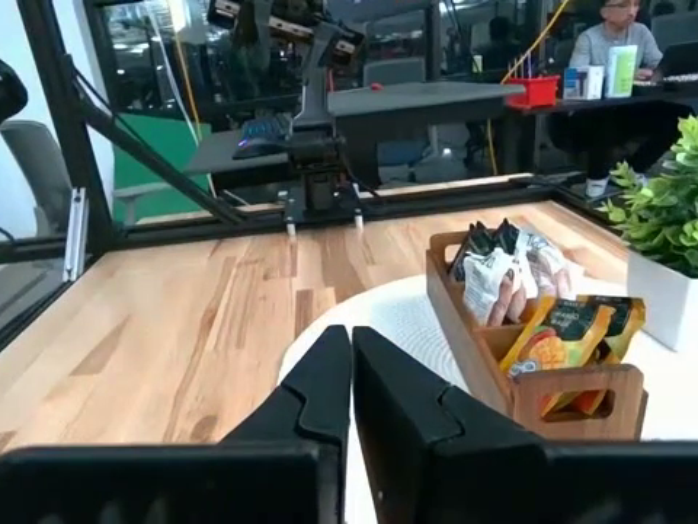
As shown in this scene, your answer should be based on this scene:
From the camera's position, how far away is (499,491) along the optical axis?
42mm

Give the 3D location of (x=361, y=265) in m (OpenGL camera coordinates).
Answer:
(0.015, -0.005, -0.604)

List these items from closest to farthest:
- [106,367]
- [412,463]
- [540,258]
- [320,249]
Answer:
[412,463], [540,258], [106,367], [320,249]

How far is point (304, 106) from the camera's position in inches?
27.02

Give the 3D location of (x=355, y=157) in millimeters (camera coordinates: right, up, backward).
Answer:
(13, 239, -1087)

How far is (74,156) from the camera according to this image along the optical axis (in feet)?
2.234

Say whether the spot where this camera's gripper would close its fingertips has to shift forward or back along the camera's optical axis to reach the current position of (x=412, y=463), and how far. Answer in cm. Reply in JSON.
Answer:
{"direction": "back", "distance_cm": 4.5}

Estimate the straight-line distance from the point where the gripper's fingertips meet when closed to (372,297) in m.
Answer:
0.410

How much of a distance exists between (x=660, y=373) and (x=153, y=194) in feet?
6.763

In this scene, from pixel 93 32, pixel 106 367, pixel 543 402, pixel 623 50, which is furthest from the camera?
pixel 93 32

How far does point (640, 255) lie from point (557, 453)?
415 mm

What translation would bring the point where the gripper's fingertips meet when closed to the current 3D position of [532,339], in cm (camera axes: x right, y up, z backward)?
(12.1, -3.4, -21.9)

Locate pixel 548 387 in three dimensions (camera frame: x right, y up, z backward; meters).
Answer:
(0.111, -0.070, -0.271)

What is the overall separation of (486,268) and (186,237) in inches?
20.78

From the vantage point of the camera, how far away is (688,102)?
2606 millimetres

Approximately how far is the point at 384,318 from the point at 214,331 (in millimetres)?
176

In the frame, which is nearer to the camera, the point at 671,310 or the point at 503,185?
the point at 671,310

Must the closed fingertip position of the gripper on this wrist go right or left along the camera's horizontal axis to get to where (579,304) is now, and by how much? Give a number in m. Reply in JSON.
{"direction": "right", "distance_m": 0.145}

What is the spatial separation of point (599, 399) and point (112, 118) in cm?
72.1

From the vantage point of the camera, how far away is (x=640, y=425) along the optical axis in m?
0.288

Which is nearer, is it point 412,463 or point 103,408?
point 412,463

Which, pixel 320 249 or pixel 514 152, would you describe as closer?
pixel 320 249

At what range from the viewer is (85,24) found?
316.8 centimetres

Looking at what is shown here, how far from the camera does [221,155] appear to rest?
1122 millimetres

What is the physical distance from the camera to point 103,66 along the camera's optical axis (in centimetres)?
334.1

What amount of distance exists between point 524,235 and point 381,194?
0.475m

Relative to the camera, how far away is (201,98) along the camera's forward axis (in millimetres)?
3437
